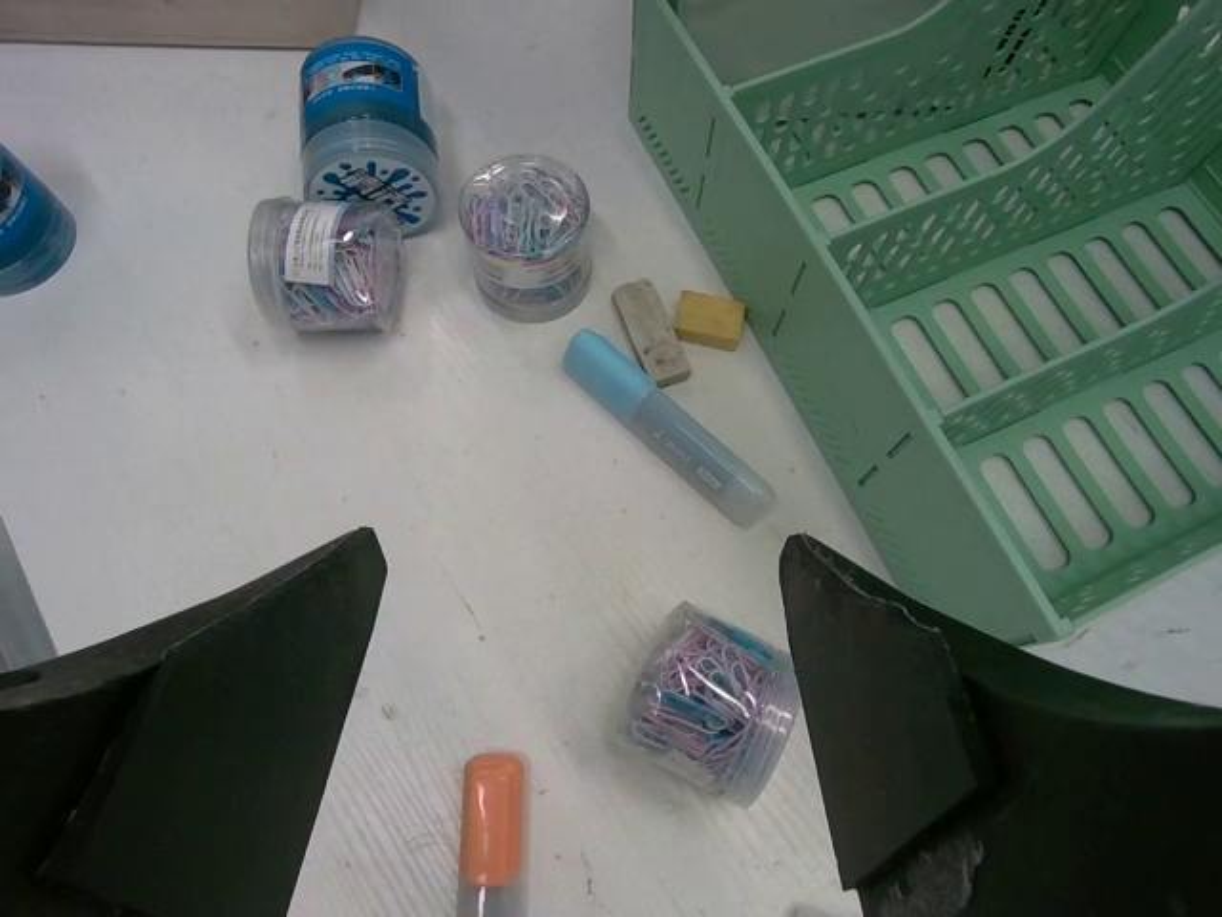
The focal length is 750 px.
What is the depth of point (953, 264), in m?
0.362
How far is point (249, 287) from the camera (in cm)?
37.6
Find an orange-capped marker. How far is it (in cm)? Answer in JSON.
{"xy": [491, 820], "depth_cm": 28.1}
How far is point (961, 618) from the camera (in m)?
0.287
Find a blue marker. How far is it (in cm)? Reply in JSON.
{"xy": [669, 426], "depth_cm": 33.4}
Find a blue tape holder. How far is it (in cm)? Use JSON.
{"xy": [367, 125], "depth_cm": 33.3}
